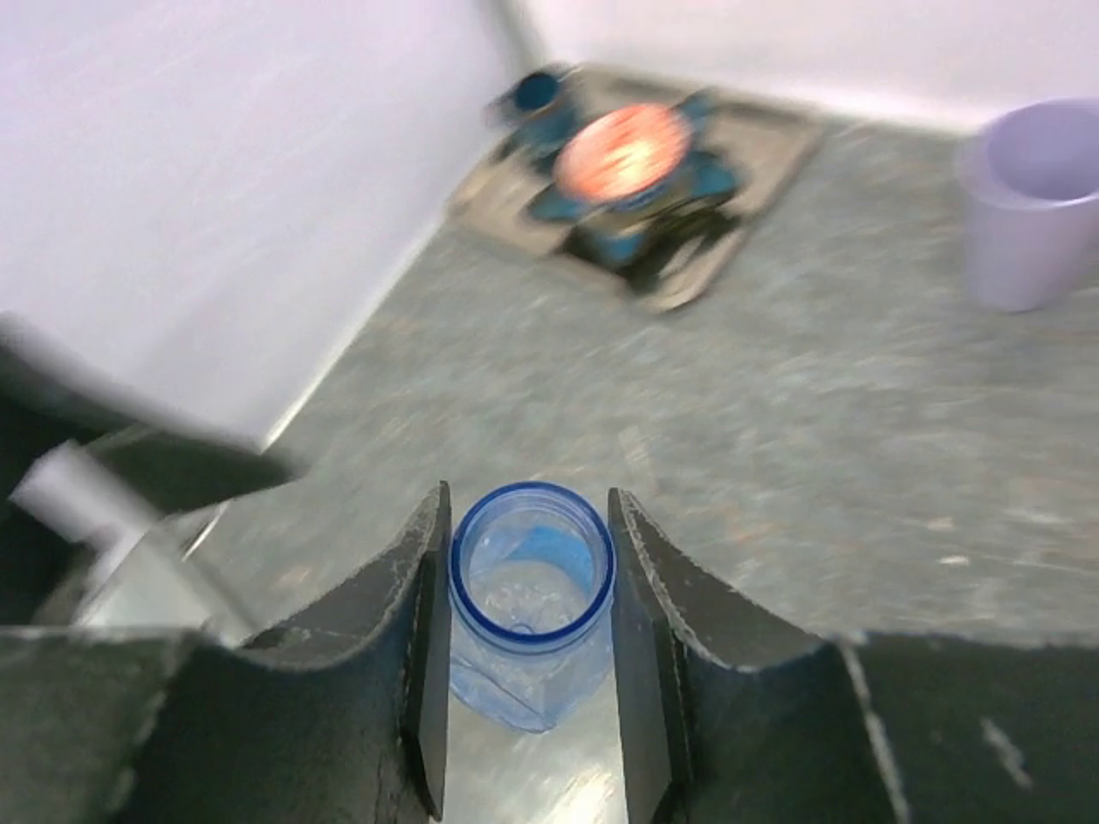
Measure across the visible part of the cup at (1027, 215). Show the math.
Actual span: about 13.7 cm
Edge pixels: (1027, 107), (1027, 309)
Apparent span = 309 - 107 = 202 px
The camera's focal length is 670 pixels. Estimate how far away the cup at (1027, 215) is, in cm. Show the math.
Distance = focal length * actual span / apparent span = 670 * 13.7 / 202 = 45.4 cm
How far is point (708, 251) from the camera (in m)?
0.617
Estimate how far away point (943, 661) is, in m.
0.033
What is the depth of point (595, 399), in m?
0.593
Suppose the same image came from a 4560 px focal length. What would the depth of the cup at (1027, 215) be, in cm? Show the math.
Distance = focal length * actual span / apparent span = 4560 * 13.7 / 202 = 309.3 cm
